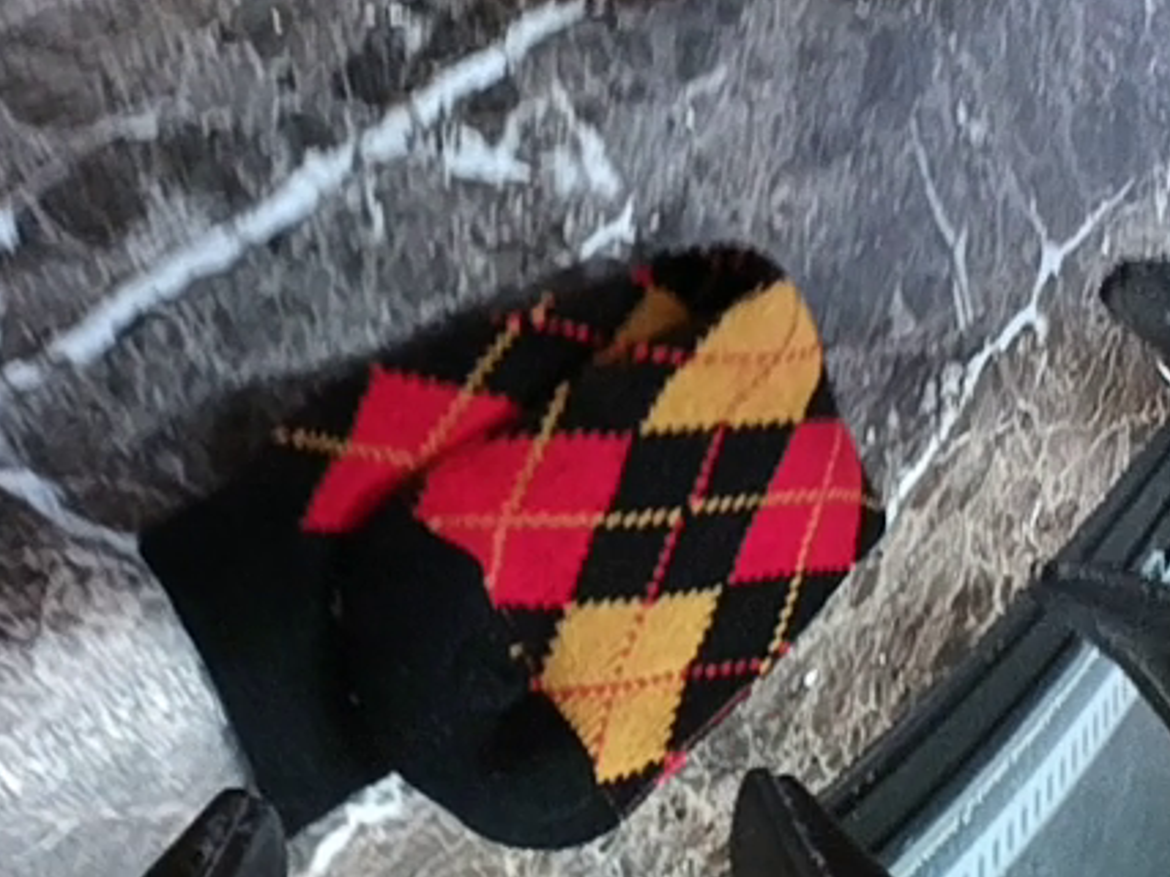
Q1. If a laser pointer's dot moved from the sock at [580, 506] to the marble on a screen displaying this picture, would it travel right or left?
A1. left

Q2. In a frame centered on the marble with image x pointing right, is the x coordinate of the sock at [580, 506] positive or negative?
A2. positive

